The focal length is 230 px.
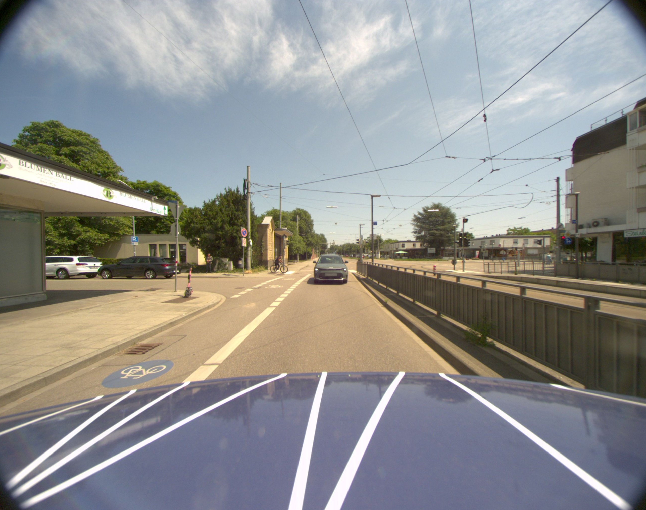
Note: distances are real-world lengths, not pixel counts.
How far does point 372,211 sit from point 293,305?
7.46 meters

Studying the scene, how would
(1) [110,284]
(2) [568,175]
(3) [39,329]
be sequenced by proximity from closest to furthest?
(3) [39,329]
(1) [110,284]
(2) [568,175]

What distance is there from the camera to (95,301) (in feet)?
25.3

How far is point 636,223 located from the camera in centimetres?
1579

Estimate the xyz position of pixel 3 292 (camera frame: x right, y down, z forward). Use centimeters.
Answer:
(-848, 100, 612)

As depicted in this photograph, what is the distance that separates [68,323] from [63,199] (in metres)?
3.36

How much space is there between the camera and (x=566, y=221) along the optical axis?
23.2 metres

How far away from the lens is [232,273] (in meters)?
17.8

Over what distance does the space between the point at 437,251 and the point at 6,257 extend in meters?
83.1

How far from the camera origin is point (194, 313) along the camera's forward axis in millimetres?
6546

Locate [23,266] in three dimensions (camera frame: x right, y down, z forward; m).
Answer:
(-8.50, 0.33, 6.55)

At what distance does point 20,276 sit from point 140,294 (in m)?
3.27

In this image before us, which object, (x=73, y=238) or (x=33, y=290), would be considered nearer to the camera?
(x=33, y=290)

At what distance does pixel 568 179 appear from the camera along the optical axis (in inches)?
918

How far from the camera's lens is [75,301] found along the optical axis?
7603 millimetres

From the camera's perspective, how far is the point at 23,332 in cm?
480

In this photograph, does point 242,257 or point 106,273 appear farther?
point 242,257

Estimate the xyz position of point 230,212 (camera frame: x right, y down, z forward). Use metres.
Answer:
(-7.50, -3.45, 18.68)

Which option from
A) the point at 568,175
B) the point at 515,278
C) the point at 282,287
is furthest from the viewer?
the point at 568,175

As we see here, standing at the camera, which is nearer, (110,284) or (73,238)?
(110,284)

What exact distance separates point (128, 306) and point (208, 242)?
1069 cm

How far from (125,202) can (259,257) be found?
580 inches

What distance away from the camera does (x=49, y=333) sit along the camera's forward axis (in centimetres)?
473
